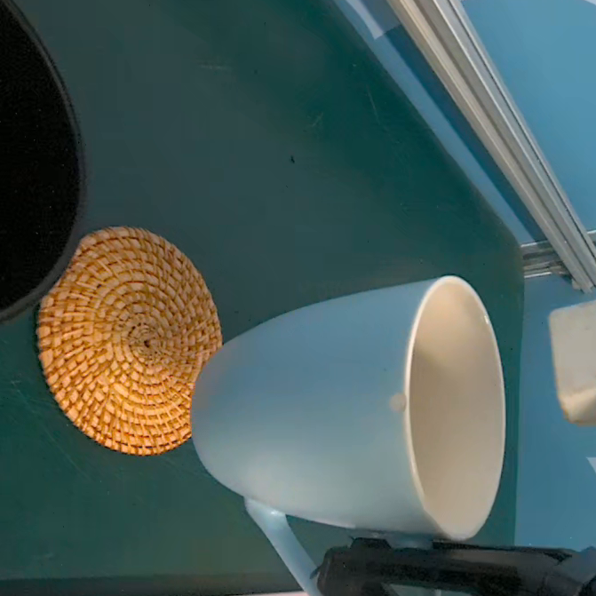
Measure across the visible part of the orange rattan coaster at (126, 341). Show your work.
True size: about 10.2 cm
Edges: (92, 439), (160, 237)
Size in pixels = sqrt((160 - 92)^2 + (439 - 237)^2) = 213 px
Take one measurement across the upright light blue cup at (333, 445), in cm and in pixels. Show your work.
True size: about 10.8 cm
Edges: (237, 493), (501, 364)
Size in pixels = sqrt((501 - 237)^2 + (493 - 364)^2) = 294 px
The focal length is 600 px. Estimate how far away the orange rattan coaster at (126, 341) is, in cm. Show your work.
Distance = focal length * true size / size in pixels = 600 * 10.2 / 213 = 28.7 cm
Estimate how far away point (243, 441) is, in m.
0.21
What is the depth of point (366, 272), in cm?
47.6
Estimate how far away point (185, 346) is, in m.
0.32
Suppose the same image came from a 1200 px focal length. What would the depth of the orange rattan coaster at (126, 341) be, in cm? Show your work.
Distance = focal length * true size / size in pixels = 1200 * 10.2 / 213 = 57.5 cm
